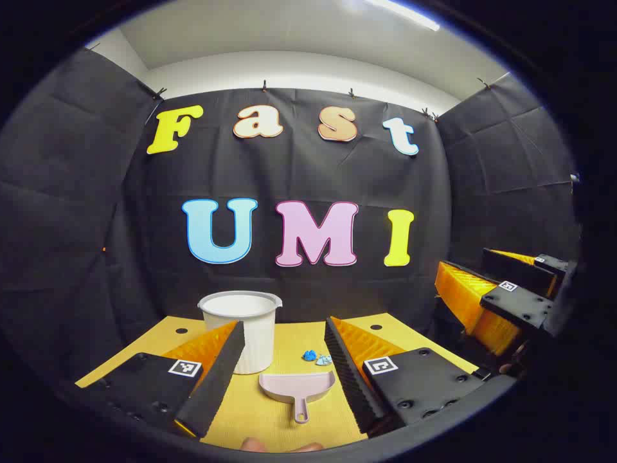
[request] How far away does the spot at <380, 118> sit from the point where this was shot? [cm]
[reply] 67 centimeters.
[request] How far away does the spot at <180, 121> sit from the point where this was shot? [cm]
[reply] 55 centimeters.
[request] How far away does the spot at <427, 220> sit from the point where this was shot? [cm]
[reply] 70 centimeters.
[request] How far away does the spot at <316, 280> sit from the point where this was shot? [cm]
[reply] 64 centimeters.
